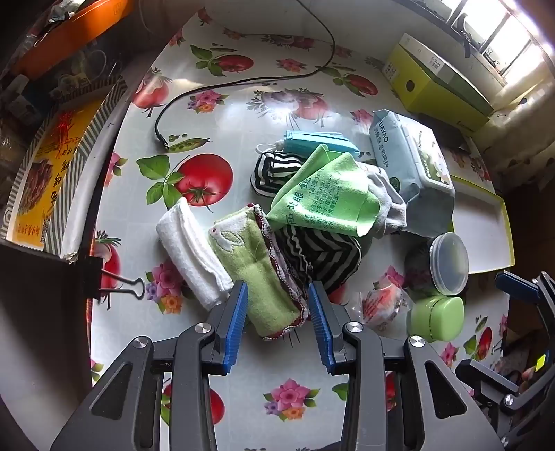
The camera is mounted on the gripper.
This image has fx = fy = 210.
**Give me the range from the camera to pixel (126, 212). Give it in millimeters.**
around 203 millimeters

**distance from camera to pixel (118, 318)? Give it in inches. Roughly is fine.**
around 7 inches

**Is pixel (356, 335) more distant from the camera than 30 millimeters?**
yes

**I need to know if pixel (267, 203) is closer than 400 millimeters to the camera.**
yes

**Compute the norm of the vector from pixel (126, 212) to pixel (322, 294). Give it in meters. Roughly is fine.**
around 0.23 meters

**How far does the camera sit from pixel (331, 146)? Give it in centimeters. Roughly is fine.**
around 21 centimeters

